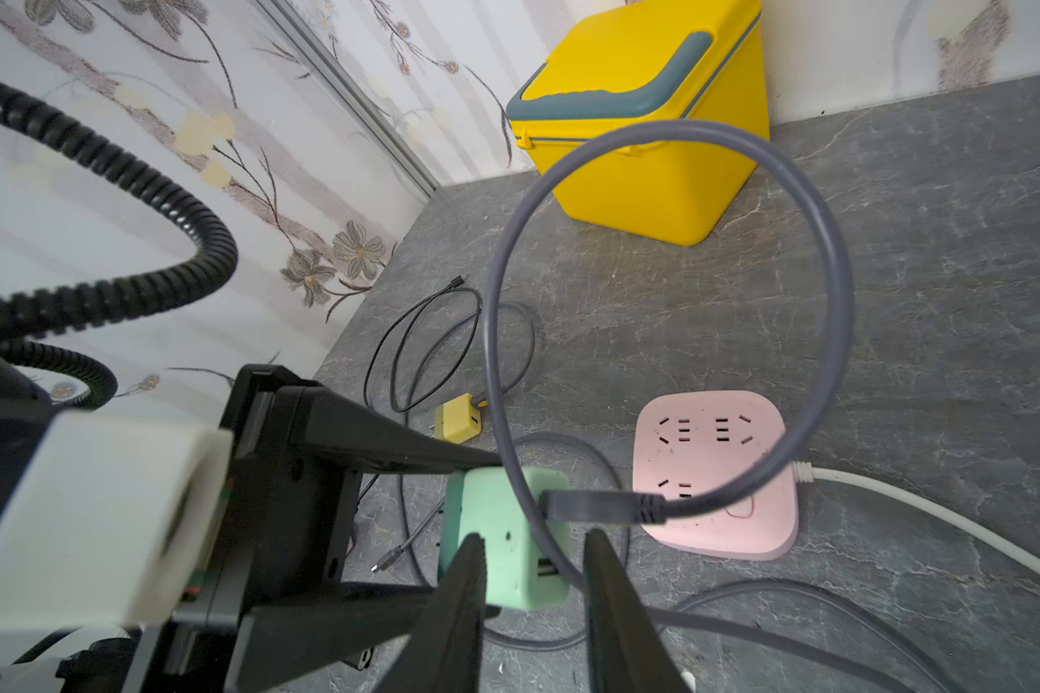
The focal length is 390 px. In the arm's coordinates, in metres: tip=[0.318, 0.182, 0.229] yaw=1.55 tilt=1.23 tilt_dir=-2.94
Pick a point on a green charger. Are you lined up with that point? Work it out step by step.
Green charger: pixel (528, 585)
Spot straight below the gripper: (719, 640)
Gap right in the image: about -0.016 m
Gap up in the image: about 0.000 m
Image right, in the arm's axes = (cos(yaw), sin(yaw)) = (cos(1.55), sin(1.55)) = (0.021, 1.000)
Image up, in the arm's axes = (-sin(yaw), cos(yaw)) = (-1.000, 0.021)
Move = gap right * image right + gap up * image up = -0.016 * (0.021, 1.000) + 0.000 * (-1.000, 0.021) = (0.000, -0.016) m
Target = tip + move = (0.318, 0.182) + (0.000, -0.016) = (0.318, 0.166) m
Distance to move = sqrt(0.000^2 + (-0.016)^2) = 0.016 m
Lined up (within 0.02 m)? 0.016 < 0.02, so yes
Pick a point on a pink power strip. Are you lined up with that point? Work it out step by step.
Pink power strip: pixel (702, 433)
Spot straight below the gripper: (719, 640)
Gap right in the image: about 0.027 m, ignoring height (the point only appears left of the landing spot because of the viewpoint)
Gap up in the image: about 0.104 m
Image right, in the arm's axes = (cos(yaw), sin(yaw)) = (cos(1.55), sin(1.55)) = (0.021, 1.000)
Image up, in the arm's axes = (-sin(yaw), cos(yaw)) = (-1.000, 0.021)
Move = gap right * image right + gap up * image up = 0.027 * (0.021, 1.000) + 0.104 * (-1.000, 0.021) = (-0.103, 0.029) m
Target = tip + move = (0.318, 0.182) + (-0.103, 0.029) = (0.215, 0.211) m
Distance to move = sqrt((-0.103)^2 + 0.029^2) = 0.107 m
Lined up (within 0.02 m)? 0.107 >= 0.02, so no
